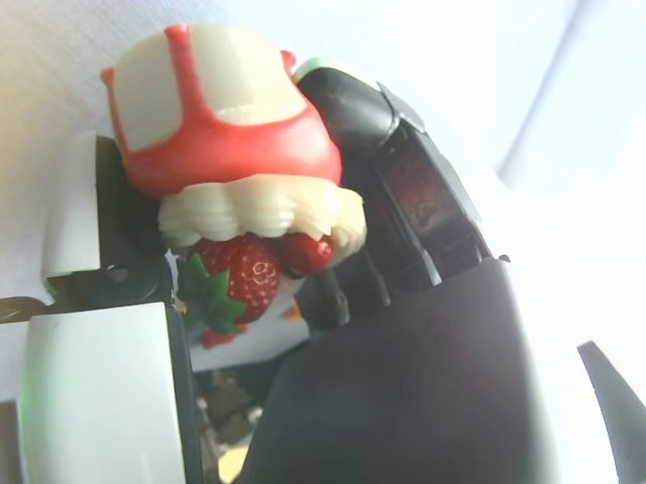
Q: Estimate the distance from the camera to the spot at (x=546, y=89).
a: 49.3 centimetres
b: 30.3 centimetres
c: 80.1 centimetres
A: b
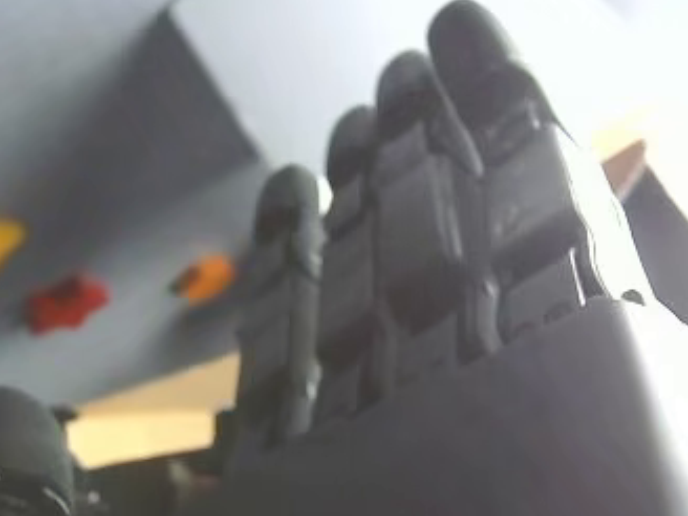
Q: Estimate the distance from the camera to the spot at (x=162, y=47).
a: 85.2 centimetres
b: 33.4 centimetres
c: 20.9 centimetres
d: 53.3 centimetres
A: b
